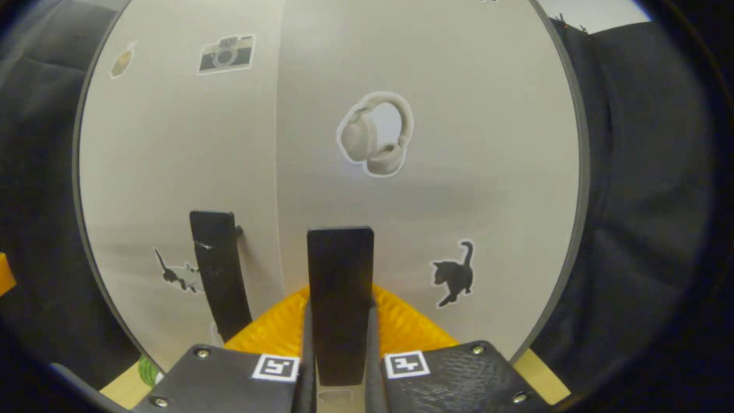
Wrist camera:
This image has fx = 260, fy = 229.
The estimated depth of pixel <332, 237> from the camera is 12 centimeters.
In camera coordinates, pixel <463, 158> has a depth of 15 centimeters.
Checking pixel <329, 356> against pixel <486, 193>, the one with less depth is pixel <329, 356>.
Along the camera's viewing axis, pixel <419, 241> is 16 centimeters out.
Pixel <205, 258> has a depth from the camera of 12 centimeters.
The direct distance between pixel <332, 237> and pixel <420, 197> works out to 6 centimeters.
